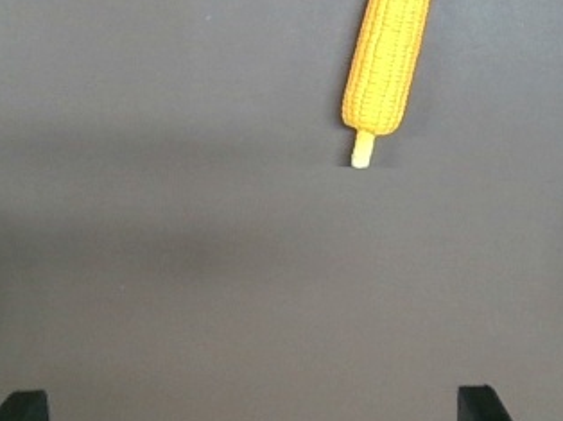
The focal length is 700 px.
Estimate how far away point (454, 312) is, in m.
0.590
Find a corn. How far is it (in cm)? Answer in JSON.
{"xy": [388, 51], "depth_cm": 53.1}
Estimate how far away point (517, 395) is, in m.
0.598
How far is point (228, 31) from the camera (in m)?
0.564
